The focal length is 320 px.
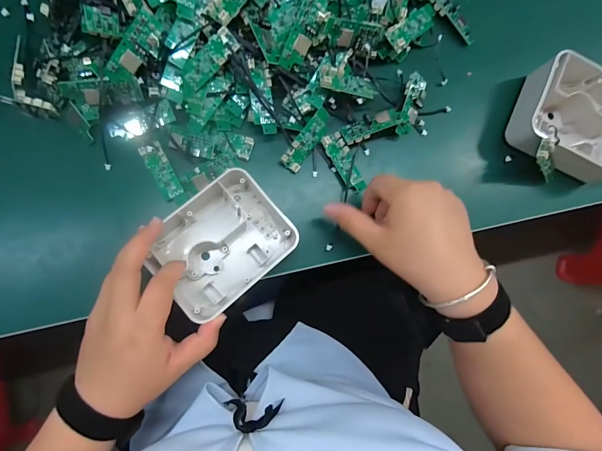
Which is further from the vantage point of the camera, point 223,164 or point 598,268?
point 598,268

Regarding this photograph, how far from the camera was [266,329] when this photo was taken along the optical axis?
1.769 feet

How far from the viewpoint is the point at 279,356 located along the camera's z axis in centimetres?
34.8

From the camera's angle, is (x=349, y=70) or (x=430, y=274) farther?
(x=349, y=70)

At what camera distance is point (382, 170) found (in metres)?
0.38

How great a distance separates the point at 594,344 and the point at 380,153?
1379 millimetres

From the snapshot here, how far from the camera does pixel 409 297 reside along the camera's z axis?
0.31 m

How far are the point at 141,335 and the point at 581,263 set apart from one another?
4.614 feet

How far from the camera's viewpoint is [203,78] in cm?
32.1

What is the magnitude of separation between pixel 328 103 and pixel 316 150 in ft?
0.17

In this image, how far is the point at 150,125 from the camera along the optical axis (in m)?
0.33

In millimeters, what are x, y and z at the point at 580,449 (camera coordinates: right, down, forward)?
(234, 188, 268)

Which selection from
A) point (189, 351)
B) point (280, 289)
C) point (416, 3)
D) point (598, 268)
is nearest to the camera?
point (189, 351)

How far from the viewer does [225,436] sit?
0.23m

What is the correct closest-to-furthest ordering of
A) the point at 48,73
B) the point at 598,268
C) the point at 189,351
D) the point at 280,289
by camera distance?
the point at 189,351 → the point at 48,73 → the point at 280,289 → the point at 598,268

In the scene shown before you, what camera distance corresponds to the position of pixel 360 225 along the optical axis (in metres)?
0.30

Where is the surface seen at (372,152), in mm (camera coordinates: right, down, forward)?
(80, -81, 372)

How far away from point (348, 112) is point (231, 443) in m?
0.33

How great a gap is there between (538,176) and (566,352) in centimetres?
122.4

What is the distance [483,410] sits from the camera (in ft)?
1.04

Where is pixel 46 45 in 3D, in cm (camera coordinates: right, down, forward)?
(-25.3, -17.7, 31.9)

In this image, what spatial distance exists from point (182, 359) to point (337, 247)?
18.9cm

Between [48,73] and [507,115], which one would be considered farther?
[507,115]
